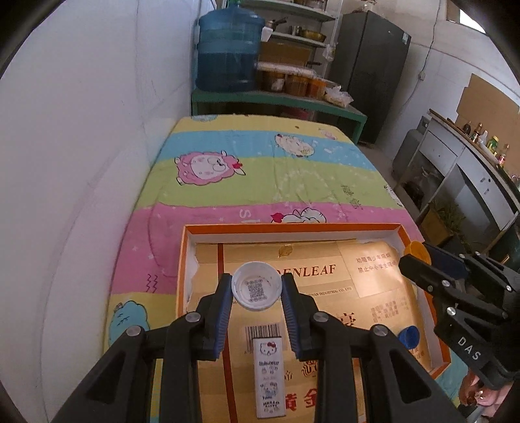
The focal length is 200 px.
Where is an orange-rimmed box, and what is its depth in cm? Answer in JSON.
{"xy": [292, 227], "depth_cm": 22.2}
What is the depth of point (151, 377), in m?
0.055
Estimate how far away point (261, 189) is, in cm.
30.0
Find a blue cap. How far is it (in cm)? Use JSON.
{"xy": [408, 335], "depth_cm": 16.0}
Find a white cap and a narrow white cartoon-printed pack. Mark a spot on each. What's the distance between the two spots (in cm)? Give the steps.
White cap: pixel (256, 285), depth ~ 12.0 cm
Narrow white cartoon-printed pack: pixel (268, 377), depth ~ 13.1 cm
Gap across the image ~ 8.8 cm
Depth gap = 13.1 - 12.0 = 1.1 cm
Straight-line distance = sqrt(gap across the image**2 + depth gap**2) = sqrt(8.8**2 + 1.1**2) = 8.9 cm
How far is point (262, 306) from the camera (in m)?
0.113
